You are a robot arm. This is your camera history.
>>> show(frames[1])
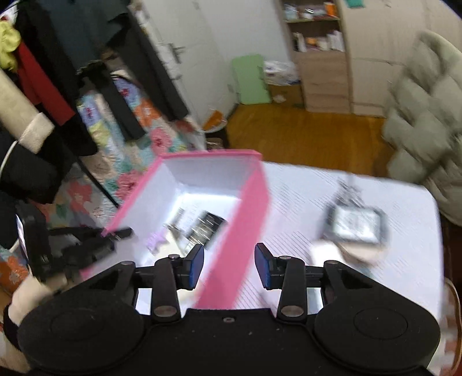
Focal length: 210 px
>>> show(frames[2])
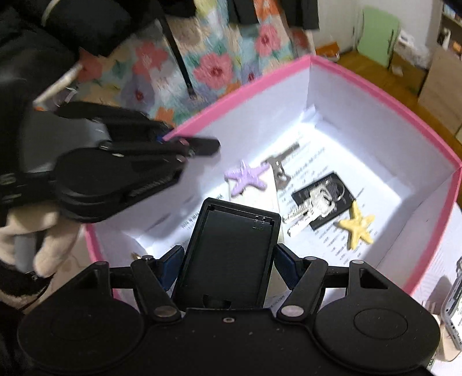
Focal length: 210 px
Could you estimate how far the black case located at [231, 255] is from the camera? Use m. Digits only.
0.13

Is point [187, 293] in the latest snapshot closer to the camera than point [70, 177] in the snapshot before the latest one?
Yep

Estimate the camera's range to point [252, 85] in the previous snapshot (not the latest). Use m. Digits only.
2.12

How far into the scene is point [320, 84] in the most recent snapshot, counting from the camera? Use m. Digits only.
0.21

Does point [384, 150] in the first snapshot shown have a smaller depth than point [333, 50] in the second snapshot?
Nope

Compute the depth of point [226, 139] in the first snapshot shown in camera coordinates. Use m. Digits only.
1.74

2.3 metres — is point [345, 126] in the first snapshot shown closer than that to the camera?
Yep

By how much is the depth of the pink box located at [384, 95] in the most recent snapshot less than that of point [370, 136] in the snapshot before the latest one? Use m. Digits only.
1.23

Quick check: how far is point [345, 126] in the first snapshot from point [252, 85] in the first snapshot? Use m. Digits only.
1.13

